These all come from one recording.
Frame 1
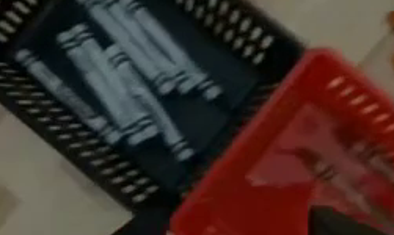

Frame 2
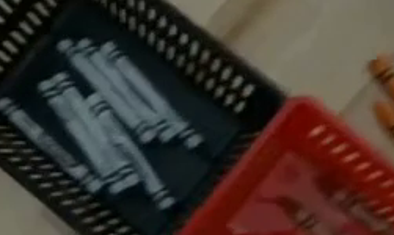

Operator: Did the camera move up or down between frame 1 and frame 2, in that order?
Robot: up
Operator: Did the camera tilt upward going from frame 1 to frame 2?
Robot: yes
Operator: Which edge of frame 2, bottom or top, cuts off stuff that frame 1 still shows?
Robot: bottom
